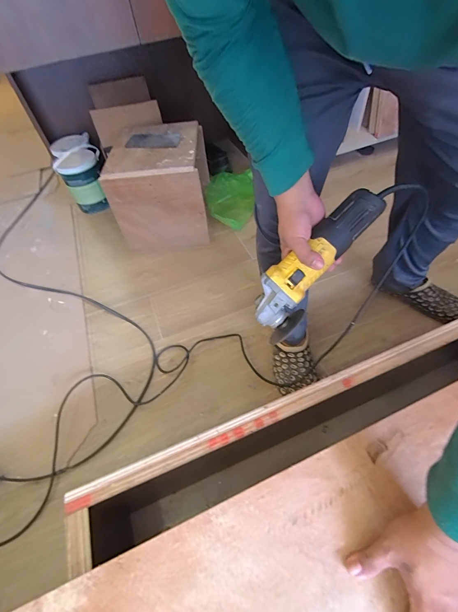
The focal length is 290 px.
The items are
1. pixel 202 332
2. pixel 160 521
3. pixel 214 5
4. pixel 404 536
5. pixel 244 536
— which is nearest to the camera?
pixel 214 5

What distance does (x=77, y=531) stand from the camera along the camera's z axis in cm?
46.3

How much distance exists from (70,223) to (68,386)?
0.798 m

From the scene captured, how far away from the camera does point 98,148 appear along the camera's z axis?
3.994ft

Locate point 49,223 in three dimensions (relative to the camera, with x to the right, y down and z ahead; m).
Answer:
(-0.807, -0.373, 1.312)

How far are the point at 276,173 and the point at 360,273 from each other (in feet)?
2.256

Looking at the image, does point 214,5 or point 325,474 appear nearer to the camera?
point 214,5

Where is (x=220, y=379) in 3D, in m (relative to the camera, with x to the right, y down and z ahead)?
(-0.025, 0.207, 0.821)

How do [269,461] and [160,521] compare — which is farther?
[269,461]

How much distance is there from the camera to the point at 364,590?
0.345 metres

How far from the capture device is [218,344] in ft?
2.903

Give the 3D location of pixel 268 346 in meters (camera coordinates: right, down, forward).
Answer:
(0.119, 0.122, 0.876)

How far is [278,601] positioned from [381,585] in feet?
0.405

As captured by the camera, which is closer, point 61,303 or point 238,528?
point 238,528

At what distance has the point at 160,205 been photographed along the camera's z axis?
39.80 inches

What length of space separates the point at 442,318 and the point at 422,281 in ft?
0.417

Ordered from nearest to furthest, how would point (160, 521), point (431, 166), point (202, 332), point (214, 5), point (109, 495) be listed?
point (214, 5) → point (109, 495) → point (431, 166) → point (160, 521) → point (202, 332)

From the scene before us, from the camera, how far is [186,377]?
82.6cm

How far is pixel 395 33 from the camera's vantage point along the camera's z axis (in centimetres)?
23.6

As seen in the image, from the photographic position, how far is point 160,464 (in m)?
0.515

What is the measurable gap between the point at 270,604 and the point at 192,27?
0.656m

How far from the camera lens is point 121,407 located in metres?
0.788

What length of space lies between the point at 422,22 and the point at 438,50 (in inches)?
0.95
